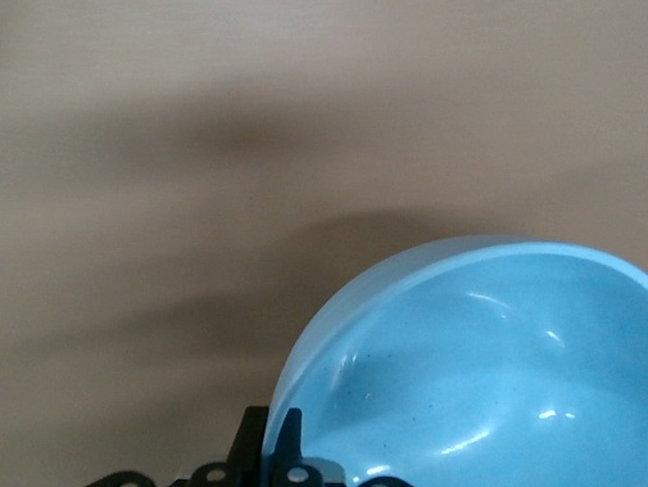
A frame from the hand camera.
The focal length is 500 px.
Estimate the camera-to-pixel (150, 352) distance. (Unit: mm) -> 218
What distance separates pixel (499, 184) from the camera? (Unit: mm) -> 220
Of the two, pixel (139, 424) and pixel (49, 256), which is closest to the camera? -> pixel (49, 256)
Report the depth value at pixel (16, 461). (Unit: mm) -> 228
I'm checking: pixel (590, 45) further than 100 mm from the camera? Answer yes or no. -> yes
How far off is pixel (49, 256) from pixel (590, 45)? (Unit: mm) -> 238
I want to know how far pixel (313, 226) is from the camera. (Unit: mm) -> 210
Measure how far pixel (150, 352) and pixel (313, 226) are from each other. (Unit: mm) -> 92
